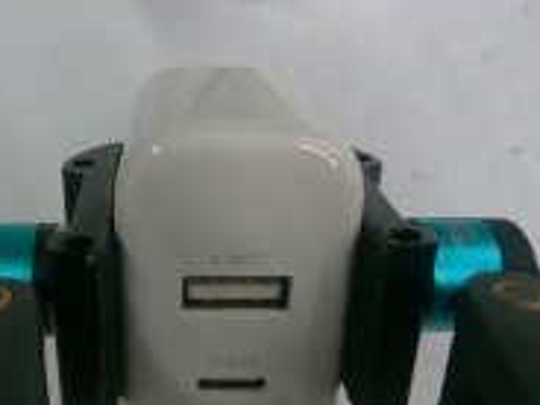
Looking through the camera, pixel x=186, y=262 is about 8.8 centimetres away.
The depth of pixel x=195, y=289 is 8.9 centimetres.
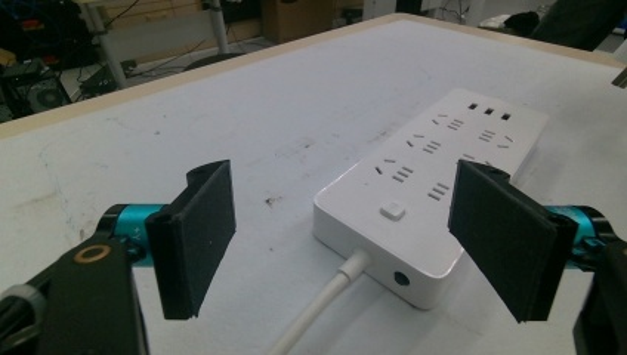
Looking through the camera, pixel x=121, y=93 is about 38.7 centimetres away.
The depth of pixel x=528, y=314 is 7.4 centimetres.
